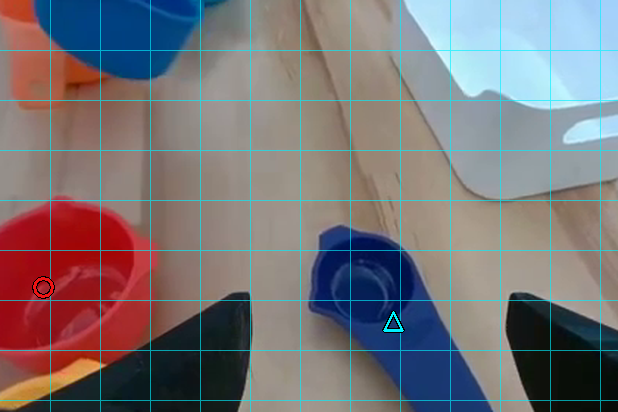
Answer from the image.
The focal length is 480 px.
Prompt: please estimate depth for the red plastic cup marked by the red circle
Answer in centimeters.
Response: 24.2 centimetres.

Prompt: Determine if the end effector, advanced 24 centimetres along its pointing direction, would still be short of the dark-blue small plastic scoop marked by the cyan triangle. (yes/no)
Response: No.

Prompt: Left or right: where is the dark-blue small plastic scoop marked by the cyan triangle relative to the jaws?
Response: Right.

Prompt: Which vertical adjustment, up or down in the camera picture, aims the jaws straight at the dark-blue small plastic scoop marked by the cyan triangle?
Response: Down.

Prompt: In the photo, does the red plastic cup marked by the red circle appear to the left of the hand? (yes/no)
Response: Yes.

